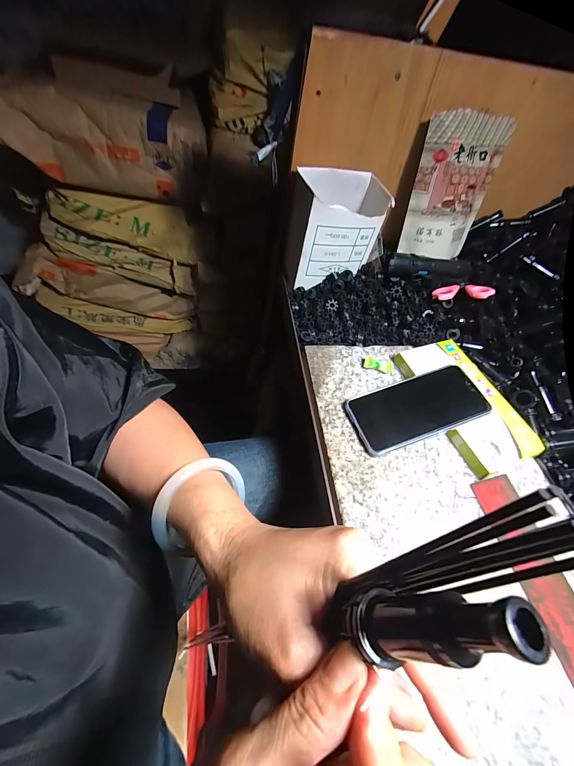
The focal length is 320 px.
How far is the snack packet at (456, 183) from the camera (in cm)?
47.3
